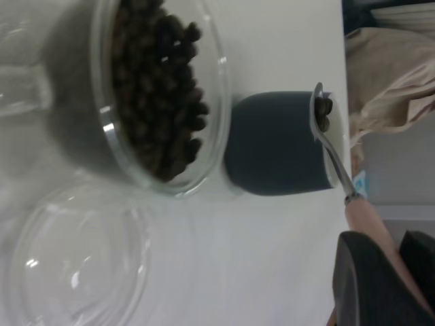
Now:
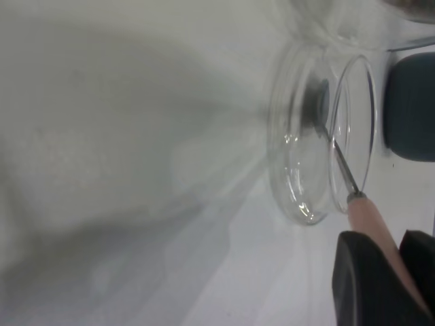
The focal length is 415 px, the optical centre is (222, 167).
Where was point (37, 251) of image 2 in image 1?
out of view
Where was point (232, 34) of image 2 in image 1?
out of view
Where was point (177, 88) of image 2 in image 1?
out of view
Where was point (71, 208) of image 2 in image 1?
out of view
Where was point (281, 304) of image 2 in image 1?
out of view
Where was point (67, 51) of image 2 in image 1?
out of view
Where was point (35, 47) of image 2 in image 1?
out of view
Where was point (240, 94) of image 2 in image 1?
out of view
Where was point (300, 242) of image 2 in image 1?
out of view
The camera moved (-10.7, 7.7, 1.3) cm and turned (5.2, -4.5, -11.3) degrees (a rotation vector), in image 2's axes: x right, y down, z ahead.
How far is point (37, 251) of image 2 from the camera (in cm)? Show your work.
Same point in image 1: out of view, so can't triangulate
Estimated depth ≈ 9.5 cm
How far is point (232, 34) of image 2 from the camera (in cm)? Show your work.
Same point in image 1: out of view, so can't triangulate
Estimated depth ≈ 15.0 cm
